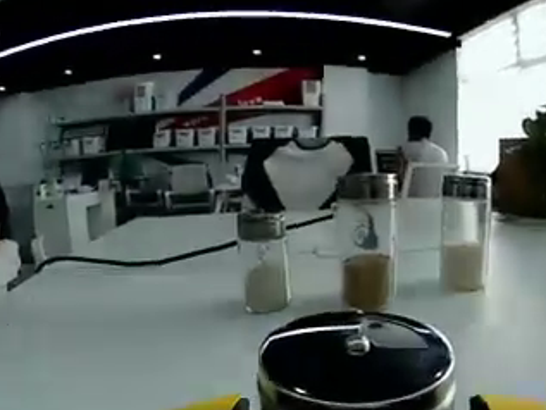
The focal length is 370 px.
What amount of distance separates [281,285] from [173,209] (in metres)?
4.17

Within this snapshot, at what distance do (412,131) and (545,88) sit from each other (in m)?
1.37

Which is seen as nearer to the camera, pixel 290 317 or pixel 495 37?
pixel 290 317

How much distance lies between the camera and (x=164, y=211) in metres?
4.35

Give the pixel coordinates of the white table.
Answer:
(57, 379)

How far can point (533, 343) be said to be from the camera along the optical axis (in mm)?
204

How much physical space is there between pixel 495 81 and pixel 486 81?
0.538 ft

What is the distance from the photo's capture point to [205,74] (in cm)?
515.7

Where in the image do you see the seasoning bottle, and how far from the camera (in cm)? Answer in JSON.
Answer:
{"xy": [367, 273], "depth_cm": 30.0}

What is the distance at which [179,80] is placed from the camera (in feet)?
16.81

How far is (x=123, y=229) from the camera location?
2.801 ft

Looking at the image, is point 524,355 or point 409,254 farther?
point 409,254

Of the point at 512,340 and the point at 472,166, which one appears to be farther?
the point at 472,166

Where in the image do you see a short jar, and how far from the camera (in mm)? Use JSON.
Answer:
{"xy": [260, 259], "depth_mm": 314}

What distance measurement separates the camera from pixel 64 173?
16.362 ft

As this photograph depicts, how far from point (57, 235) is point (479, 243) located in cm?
337.8

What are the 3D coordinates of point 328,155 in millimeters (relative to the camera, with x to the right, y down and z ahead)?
(190, -173, 1257)

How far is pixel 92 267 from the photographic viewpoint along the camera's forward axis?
49.7 centimetres

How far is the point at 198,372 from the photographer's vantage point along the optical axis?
219 millimetres

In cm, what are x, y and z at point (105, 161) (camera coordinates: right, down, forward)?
(-255.7, -69.1, 504.6)
